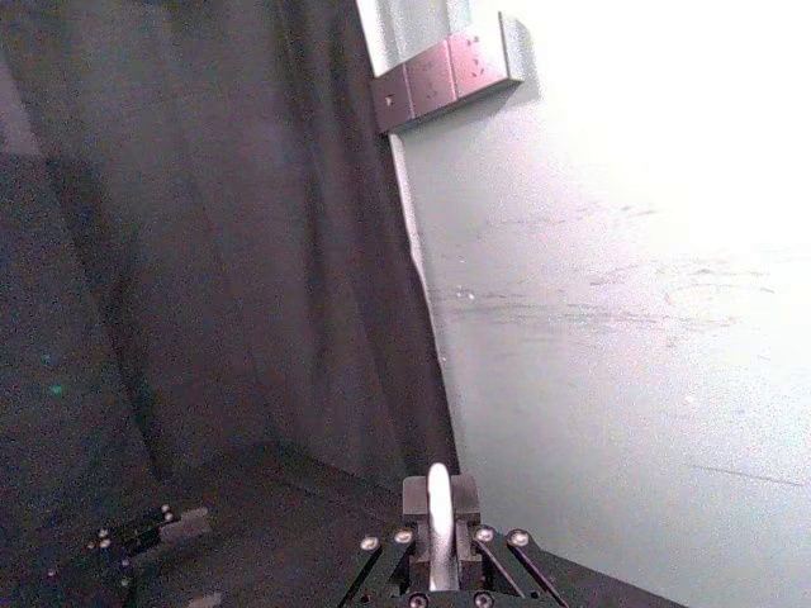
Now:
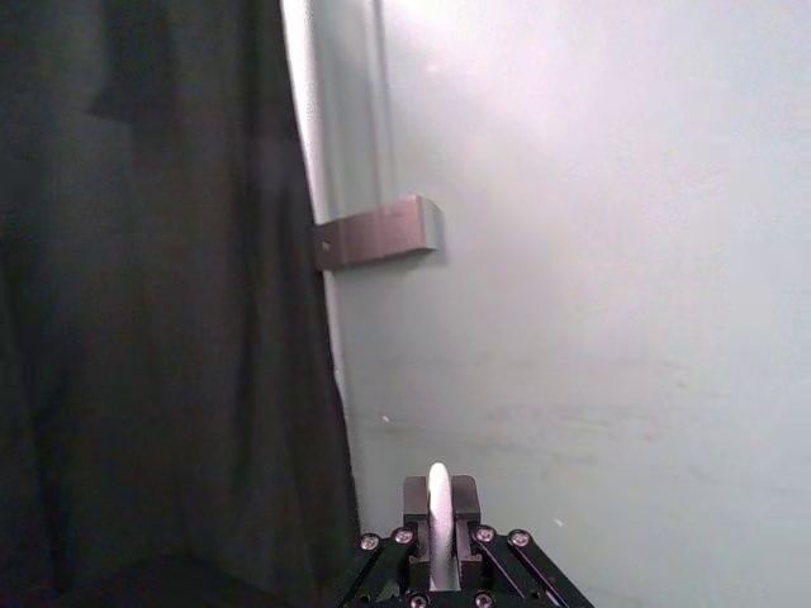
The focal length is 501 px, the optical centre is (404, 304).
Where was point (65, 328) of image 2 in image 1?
[117, 214]
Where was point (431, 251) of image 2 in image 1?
[518, 84]
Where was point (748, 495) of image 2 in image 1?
out of view
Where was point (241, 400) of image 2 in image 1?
[312, 286]
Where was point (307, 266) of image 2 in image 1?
[369, 130]
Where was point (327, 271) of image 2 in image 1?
[392, 134]
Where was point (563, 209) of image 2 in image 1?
out of view
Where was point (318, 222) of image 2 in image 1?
[378, 73]
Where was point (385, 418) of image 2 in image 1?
[471, 296]
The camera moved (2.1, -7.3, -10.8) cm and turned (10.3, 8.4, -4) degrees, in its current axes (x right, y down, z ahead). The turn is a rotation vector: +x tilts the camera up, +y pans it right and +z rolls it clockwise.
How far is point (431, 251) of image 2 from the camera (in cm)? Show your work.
Match in image 1: (518, 84)
Lens distortion: small
With the camera's turn undone = (518, 84) rotated by (-10.3, -8.4, 4) degrees = (449, 194)
Parallax in y = 194 - 251 = -57 px
Pixels from centre = 194 - 304 = -110 px
Depth = (focal length * move down - pixels from centre * move ahead) / parallax = (501 * (-7.3) - (-110) * (-10.8)) / (-57) = (-3657.3 - 1188) / (-57) = -4845.3 / (-57) = 85.0 cm
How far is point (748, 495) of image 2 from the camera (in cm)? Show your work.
Match in image 1: out of view, so can't triangulate
Depth by eye: about 59.2 cm
